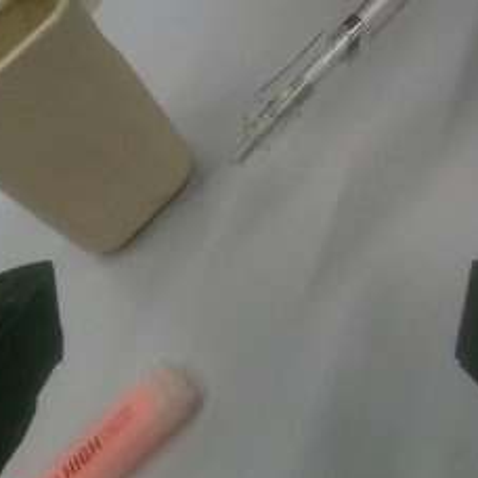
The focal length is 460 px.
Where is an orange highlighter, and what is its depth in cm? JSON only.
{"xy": [114, 441], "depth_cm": 17.6}
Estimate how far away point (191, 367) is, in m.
0.19
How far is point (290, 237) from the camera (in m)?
0.20
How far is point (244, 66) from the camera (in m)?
0.29
